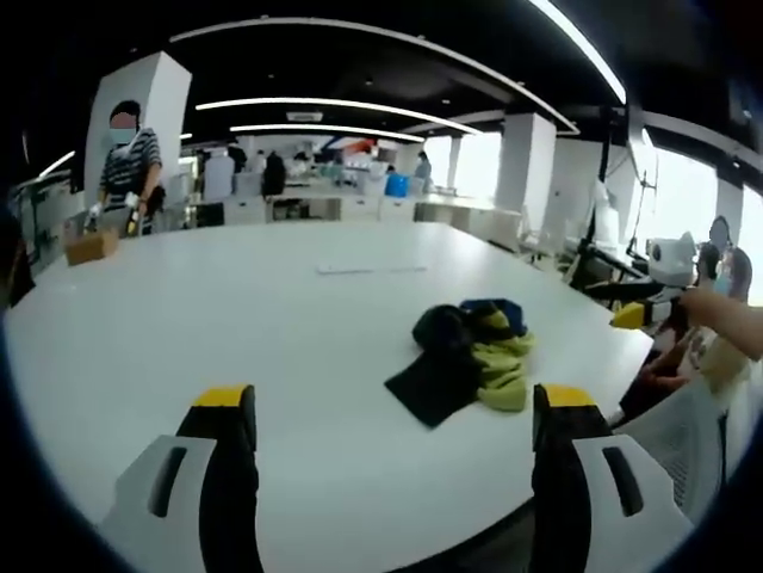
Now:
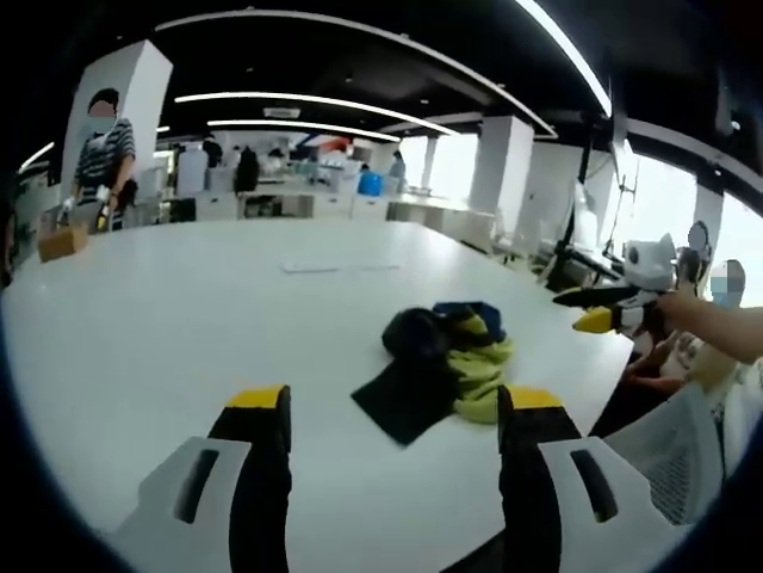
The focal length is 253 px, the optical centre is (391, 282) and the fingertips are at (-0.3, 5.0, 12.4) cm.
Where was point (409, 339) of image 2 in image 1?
[437, 334]
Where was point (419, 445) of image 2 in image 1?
[444, 429]
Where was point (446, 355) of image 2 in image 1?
[471, 347]
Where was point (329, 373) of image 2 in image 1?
[357, 366]
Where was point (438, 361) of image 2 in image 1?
[464, 353]
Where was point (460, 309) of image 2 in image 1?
[484, 306]
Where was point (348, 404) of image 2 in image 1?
[381, 391]
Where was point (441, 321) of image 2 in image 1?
[467, 317]
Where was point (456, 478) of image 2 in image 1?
[477, 458]
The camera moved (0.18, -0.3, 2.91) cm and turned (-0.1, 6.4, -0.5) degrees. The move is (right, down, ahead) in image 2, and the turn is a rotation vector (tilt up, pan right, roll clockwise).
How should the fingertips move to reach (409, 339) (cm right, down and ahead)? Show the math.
In image 1: (437, 334)
Lens distortion: small
Corrected for the turn = (437, 334) rotated by (0.1, -6.4, 0.5) degrees = (408, 333)
Shift in y = 333 - 339 = -6 px, too small to triangulate
Estimated depth: about 31.0 cm
Right of the camera = (x - centre x) * depth / focal length = (409 - 391) * 31.0 / 253 = 2.2 cm
Down from the camera = (y - centre y) * depth / focal length = (339 - 282) * 31.0 / 253 = 7.0 cm
From the fingertips = (right, down, depth) - fingertips = (2.2, 7.0, 31.0) - (-0.3, 5.0, 12.4) = (2.5, 2.0, 18.6) cm
If I closed now, would that point be between the fingertips? no
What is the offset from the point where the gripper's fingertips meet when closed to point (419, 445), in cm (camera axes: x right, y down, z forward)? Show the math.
In image 1: (444, 429)
Lens distortion: too large to triangulate
Estimated depth: about 21.6 cm
Right of the camera: about 2.8 cm
Down from the camera: about 16.5 cm
From the fingertips = (right, down, depth) - fingertips = (2.8, 16.5, 21.6) - (-0.3, 5.0, 12.4) = (3.1, 11.5, 9.2) cm
If I closed now, would that point be between the fingertips? no
